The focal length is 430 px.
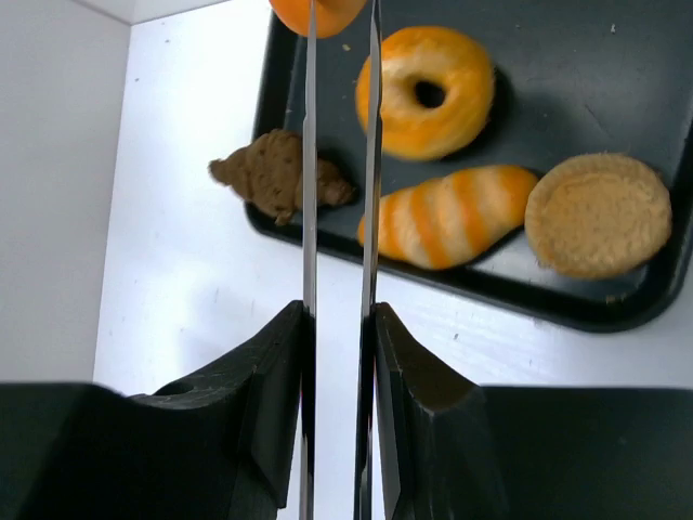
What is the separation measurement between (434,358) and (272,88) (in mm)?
359

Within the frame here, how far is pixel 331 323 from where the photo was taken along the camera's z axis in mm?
364

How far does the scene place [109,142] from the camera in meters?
0.632

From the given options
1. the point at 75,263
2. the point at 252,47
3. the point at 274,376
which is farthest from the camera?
the point at 75,263

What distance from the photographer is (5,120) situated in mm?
539

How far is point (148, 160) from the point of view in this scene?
22.67 inches

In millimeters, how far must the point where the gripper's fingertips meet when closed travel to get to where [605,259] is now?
142

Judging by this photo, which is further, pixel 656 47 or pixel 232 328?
pixel 232 328

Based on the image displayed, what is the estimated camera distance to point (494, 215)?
248mm

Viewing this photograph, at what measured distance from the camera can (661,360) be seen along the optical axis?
0.725 feet

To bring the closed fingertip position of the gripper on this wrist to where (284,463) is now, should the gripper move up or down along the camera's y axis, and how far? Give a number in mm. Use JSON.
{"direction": "down", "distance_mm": 33}

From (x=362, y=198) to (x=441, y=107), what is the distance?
0.349ft

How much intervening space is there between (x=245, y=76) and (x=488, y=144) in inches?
11.28

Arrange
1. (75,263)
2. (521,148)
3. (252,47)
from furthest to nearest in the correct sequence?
(75,263) → (252,47) → (521,148)

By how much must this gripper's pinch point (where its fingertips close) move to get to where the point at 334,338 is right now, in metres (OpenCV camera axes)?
(-0.013, 0.050, 0.214)

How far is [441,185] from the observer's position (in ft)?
0.873

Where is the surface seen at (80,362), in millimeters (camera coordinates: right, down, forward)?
(-441, 169, 672)

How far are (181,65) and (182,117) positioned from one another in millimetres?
66

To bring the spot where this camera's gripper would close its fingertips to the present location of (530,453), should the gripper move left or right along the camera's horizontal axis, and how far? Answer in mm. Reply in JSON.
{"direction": "right", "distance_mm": 19}

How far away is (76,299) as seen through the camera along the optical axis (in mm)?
647

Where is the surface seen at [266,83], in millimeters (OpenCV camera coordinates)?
(-82, -159, 389)

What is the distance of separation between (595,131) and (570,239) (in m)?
0.075

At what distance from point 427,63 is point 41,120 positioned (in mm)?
564

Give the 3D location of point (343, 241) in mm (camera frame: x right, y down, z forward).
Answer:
(-10, -13, 351)

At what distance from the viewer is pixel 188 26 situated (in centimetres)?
51.5

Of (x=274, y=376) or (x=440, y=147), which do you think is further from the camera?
(x=440, y=147)

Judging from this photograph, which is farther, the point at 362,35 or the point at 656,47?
the point at 362,35
